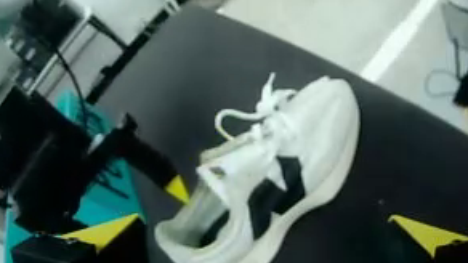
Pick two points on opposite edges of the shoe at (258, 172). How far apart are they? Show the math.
True span ≈ 13.3 cm
Opposite edges: (215, 148), (319, 206)
Span in the image = √((319 − 215)² + (206 − 148)²) = 119 px
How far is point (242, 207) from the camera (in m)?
0.327
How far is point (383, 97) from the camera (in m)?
0.414
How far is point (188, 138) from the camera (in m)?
0.593
